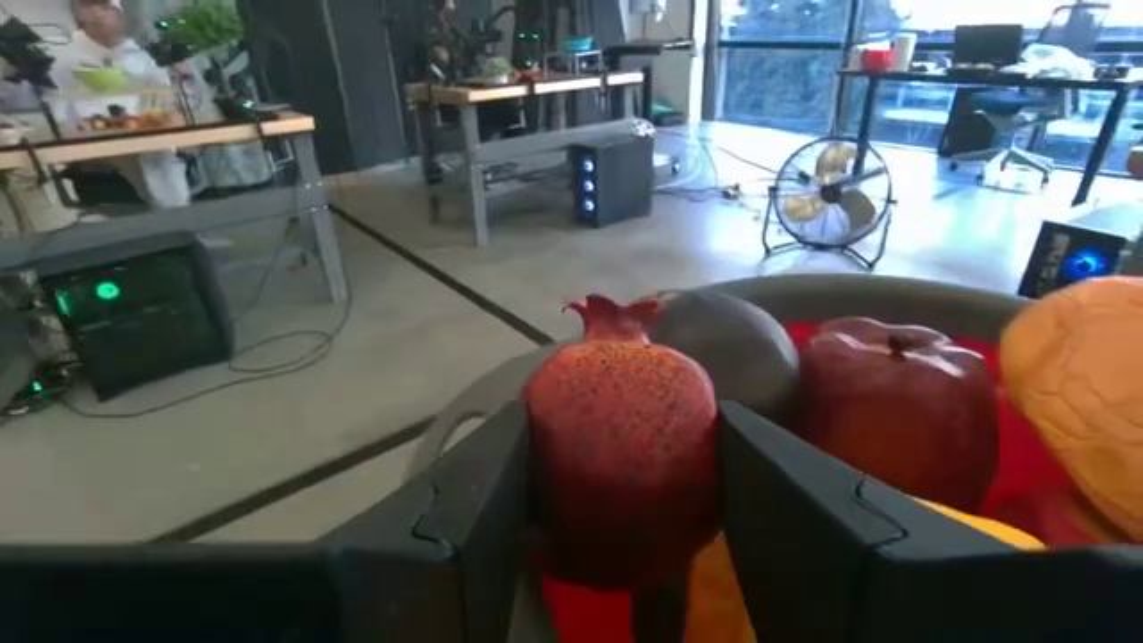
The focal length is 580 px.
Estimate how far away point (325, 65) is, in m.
3.962
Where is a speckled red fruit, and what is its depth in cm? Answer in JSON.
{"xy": [620, 393], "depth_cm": 9.6}
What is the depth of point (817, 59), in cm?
432.5
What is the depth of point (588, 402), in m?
0.096
